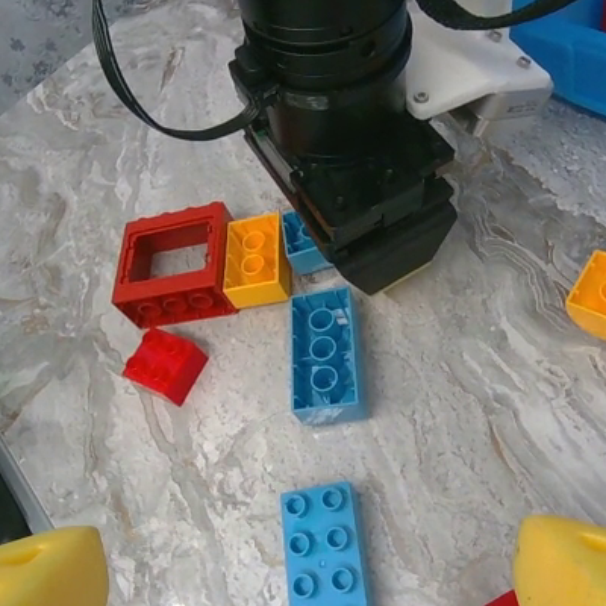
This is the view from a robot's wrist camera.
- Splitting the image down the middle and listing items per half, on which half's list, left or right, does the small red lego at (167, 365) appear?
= left
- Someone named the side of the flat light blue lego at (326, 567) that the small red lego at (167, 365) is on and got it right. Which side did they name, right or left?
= left
